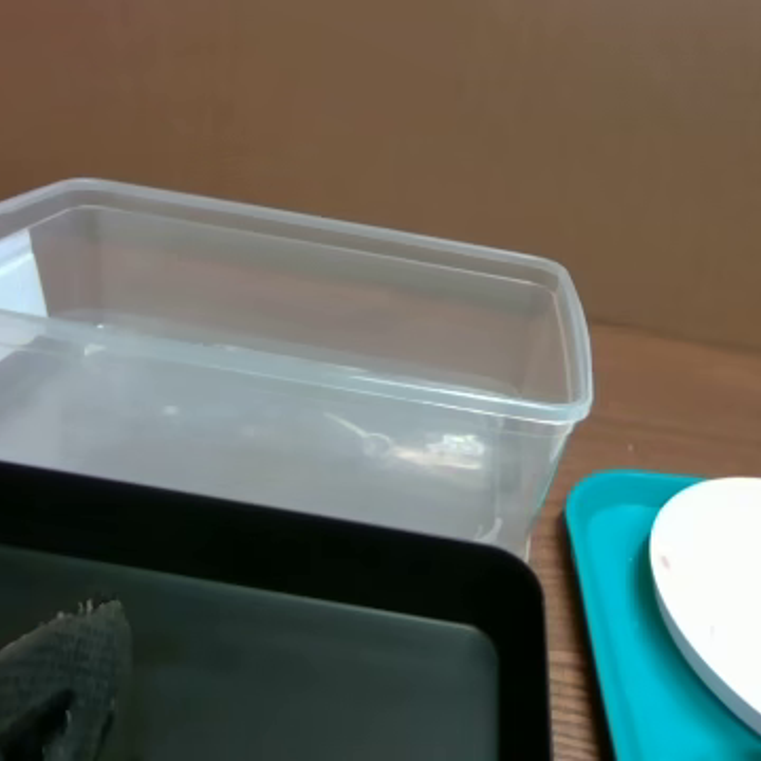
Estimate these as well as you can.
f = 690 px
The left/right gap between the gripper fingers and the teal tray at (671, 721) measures 0.087 m right.
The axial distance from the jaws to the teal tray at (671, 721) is 0.118 m.
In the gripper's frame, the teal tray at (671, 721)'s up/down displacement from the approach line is 0.174 m down.
